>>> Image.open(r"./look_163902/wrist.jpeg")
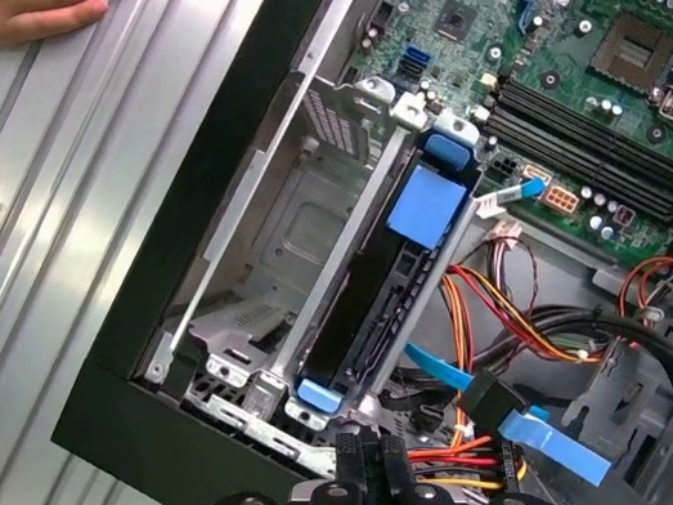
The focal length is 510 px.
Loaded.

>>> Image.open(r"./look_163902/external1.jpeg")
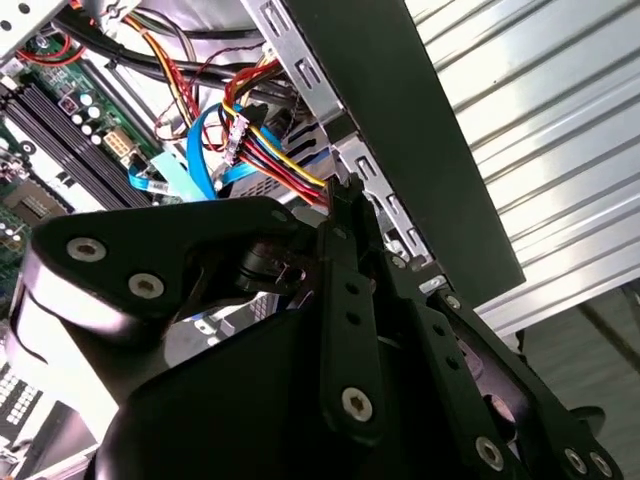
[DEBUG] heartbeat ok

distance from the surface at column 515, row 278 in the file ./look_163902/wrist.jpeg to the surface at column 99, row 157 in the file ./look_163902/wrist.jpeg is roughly 30.3cm
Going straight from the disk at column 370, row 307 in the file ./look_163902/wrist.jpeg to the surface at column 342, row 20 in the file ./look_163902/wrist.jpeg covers 10.7cm.
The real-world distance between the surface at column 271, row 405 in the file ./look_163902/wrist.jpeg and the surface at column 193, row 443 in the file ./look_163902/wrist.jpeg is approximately 3.3cm.
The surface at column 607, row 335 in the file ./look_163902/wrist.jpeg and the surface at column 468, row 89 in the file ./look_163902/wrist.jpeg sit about 17.8cm from each other.
